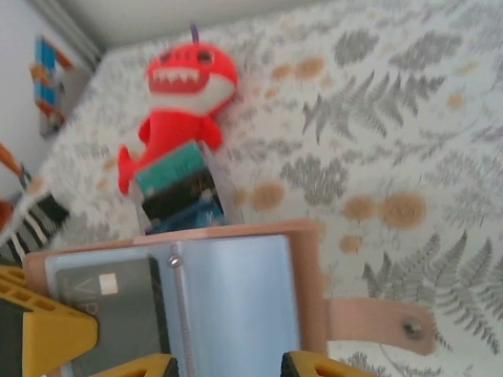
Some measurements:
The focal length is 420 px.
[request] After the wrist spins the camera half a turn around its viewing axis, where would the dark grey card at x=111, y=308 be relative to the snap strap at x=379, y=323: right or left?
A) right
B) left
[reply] A)
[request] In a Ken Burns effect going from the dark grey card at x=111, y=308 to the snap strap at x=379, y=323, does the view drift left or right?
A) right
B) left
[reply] A)
